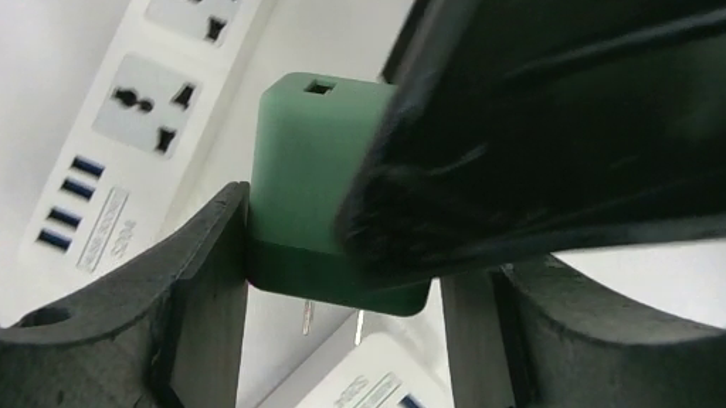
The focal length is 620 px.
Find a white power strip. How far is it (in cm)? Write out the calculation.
Location: (133, 152)
Edge pixels: (94, 81), (212, 136)
Size in the image = sqrt((212 - 94)^2 + (136 - 81)^2) = 130 px
Actual size: about 5.1 cm
Depth = focal length * actual size / size in the image = 620 * 5.1 / 130 = 24.3 cm
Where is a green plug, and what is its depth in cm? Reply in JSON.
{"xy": [321, 109], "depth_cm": 12.0}
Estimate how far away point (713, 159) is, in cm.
6.6
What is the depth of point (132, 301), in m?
0.079
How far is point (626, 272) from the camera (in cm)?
29.0
